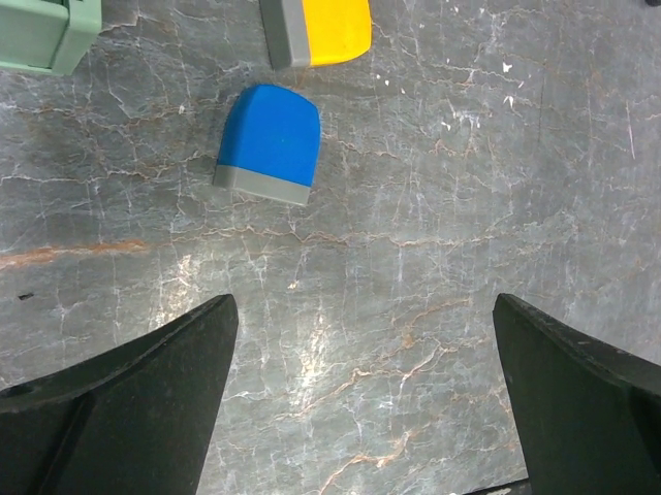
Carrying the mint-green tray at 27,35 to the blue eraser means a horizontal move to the right in the frame.
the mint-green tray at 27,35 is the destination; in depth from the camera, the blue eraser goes closer
